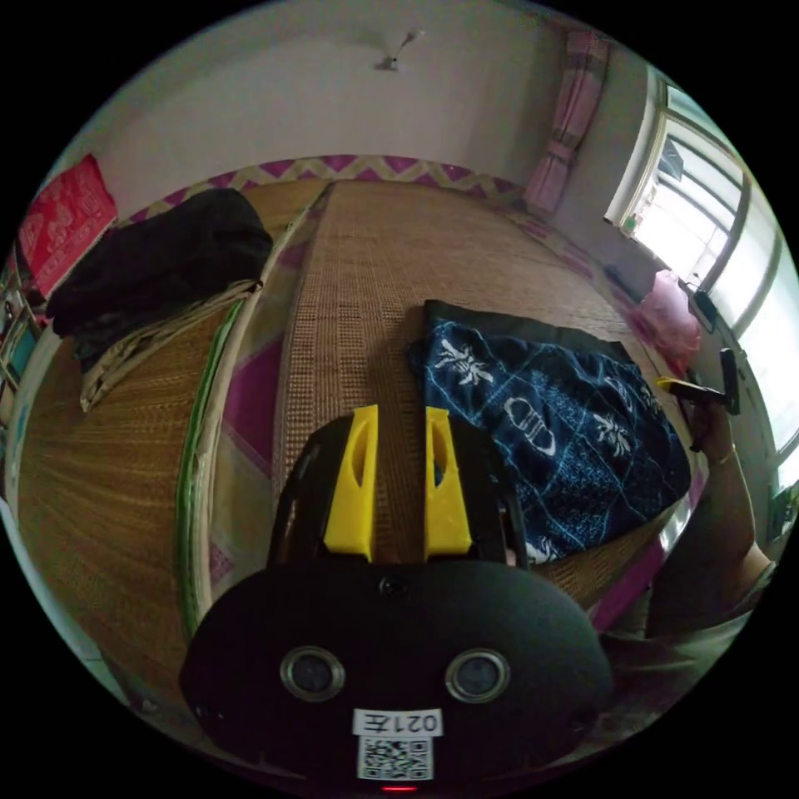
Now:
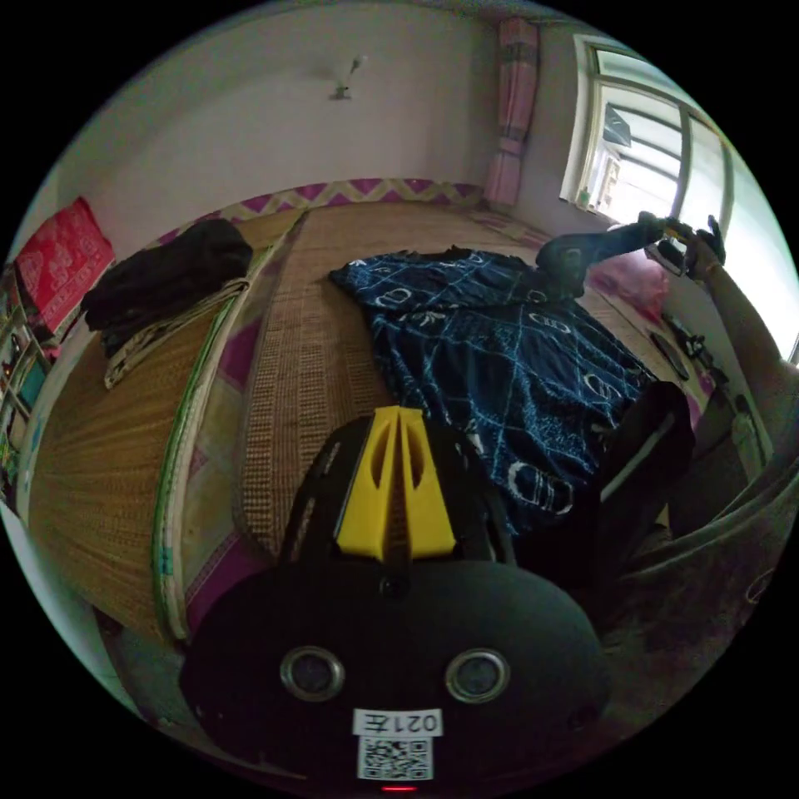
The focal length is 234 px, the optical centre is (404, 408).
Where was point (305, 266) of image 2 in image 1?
[336, 263]
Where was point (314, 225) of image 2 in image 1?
[341, 202]
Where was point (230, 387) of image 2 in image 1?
[246, 457]
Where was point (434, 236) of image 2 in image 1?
[482, 242]
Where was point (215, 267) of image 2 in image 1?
[218, 262]
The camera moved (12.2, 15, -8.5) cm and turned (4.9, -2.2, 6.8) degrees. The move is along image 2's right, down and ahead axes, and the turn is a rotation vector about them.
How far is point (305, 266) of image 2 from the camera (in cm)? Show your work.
In image 1: (336, 263)
Lens distortion: too large to triangulate
Estimated depth ≈ 60.6 cm
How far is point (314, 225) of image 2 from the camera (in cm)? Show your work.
In image 1: (341, 202)
Lens distortion: too large to triangulate
Estimated depth ≈ 100.3 cm
